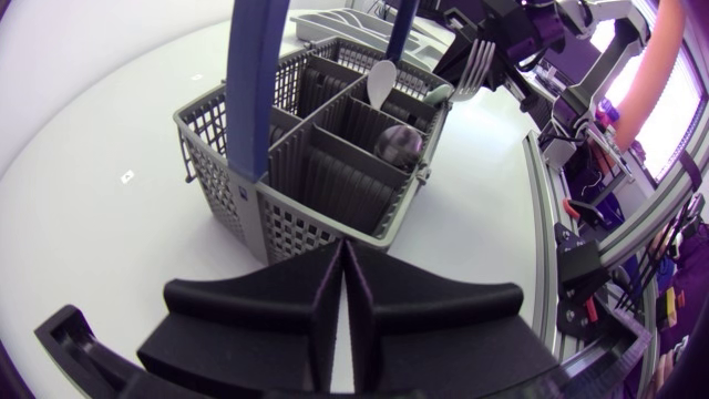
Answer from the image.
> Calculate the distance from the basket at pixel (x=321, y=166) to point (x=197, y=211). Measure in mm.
around 144 millimetres
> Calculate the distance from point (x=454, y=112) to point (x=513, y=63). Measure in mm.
around 249 millimetres
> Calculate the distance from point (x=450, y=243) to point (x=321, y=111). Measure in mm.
around 198 millimetres
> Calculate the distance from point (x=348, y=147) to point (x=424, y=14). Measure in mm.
around 1492 millimetres
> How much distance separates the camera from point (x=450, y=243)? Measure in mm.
around 255 millimetres
